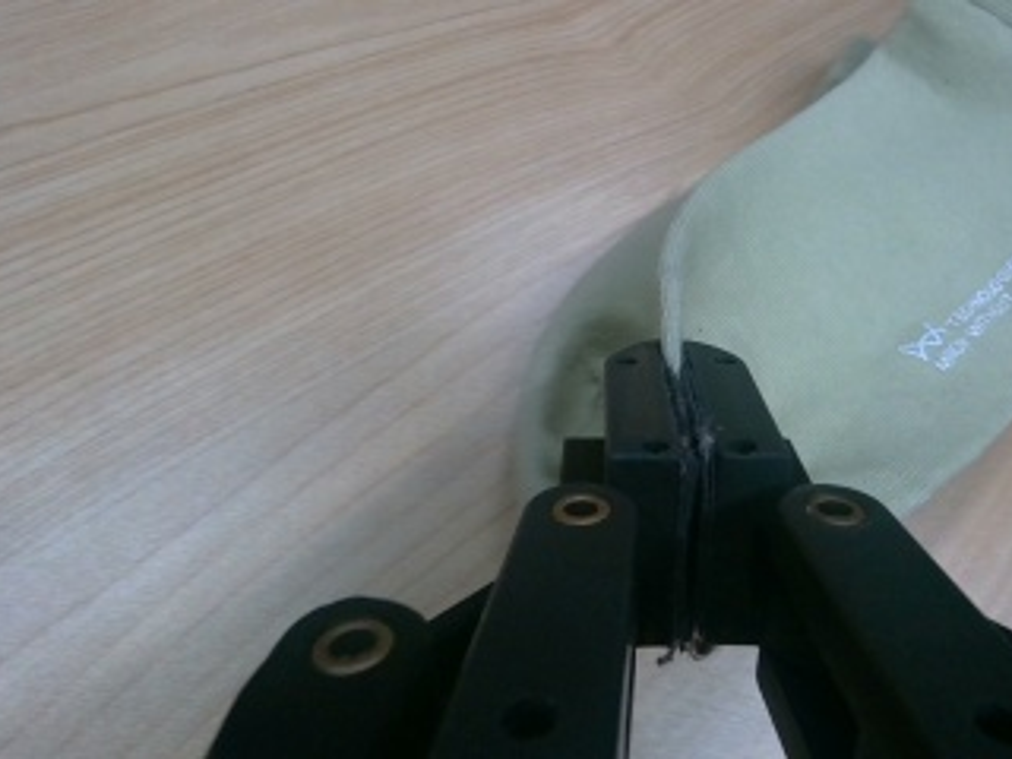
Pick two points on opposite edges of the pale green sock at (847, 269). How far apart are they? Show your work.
Actual span ≈ 8.0 cm
Opposite edges: (748, 146), (989, 444)
Apparent span = sqrt((989 - 748)^2 + (444 - 146)^2) = 383 px
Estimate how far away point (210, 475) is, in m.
0.126
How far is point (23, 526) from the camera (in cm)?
11.6
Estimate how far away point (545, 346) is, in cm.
14.6
